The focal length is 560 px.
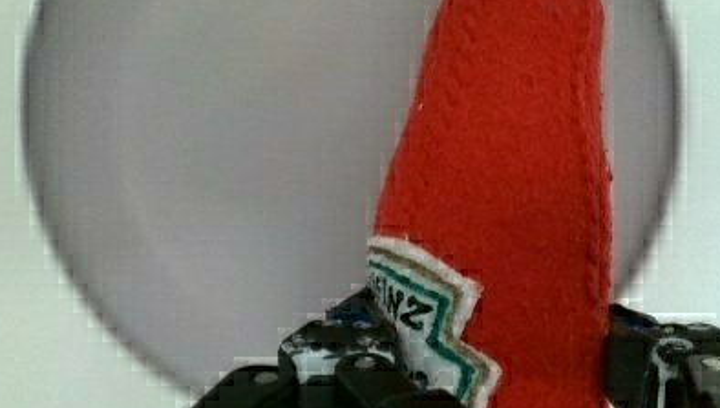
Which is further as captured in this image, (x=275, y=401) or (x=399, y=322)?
(x=399, y=322)

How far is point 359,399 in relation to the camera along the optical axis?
0.312 feet

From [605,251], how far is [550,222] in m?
0.017

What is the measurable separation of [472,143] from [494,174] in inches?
0.41

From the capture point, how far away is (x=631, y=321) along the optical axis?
140 mm

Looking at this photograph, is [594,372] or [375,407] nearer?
[375,407]

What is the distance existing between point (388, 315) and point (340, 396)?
41mm

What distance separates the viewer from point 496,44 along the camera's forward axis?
0.524 ft

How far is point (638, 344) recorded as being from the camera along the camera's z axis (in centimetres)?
13.2

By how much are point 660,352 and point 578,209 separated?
4.3 centimetres

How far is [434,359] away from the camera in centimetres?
14.4

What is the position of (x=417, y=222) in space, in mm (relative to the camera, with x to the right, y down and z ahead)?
(16, 5, 152)

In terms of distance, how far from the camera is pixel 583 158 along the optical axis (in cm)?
15.4

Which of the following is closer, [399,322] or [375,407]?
[375,407]

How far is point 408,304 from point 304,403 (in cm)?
5.0

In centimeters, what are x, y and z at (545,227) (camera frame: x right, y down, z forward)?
(5.0, 0.6, 15.1)

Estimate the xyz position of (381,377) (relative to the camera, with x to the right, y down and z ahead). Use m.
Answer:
(0.004, 0.032, 0.104)

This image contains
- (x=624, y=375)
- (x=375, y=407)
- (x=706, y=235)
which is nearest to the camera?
(x=375, y=407)

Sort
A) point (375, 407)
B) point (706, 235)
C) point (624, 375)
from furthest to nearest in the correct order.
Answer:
point (706, 235)
point (624, 375)
point (375, 407)

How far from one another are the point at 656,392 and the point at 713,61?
144 millimetres

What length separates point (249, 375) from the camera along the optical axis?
0.335 feet

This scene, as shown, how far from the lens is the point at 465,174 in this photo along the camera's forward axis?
154 mm

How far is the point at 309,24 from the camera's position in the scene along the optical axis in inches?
7.90
